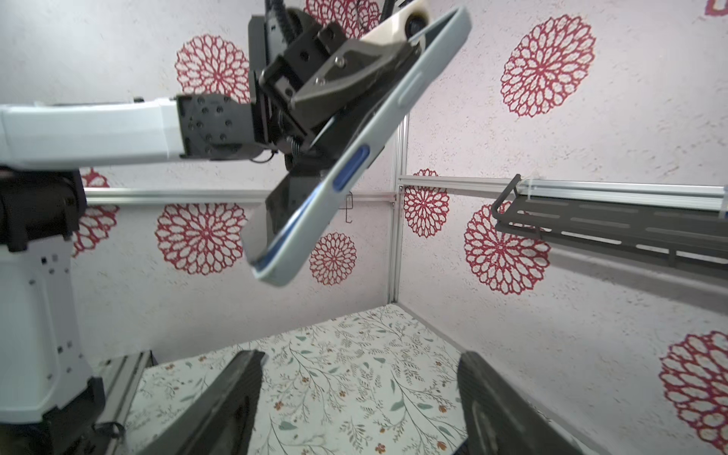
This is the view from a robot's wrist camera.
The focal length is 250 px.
relative position of the pale grey phone case near (x=393, y=114) wrt fingertips in gripper coords
In centimeters, please. Roughly is fine. Don't use digits.
One centimetre to the right, eight centimetres up and five centimetres forward

